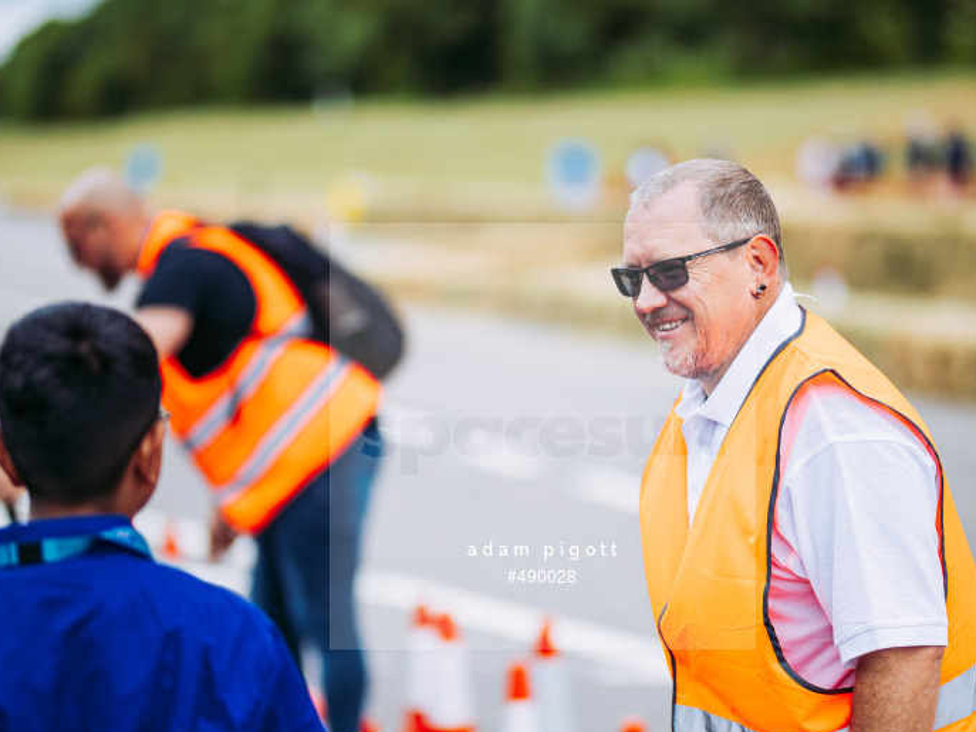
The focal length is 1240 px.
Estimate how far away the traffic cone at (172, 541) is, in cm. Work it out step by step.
Endpoints: (170, 520), (178, 558)
Real span ~ 21.5 cm
Span in pixels = sqrt((178 - 170)**2 + (558 - 520)**2) = 39 px
Depth = focal length * real span / span in pixels = 1240 * 21.5 / 39 = 683.6 cm
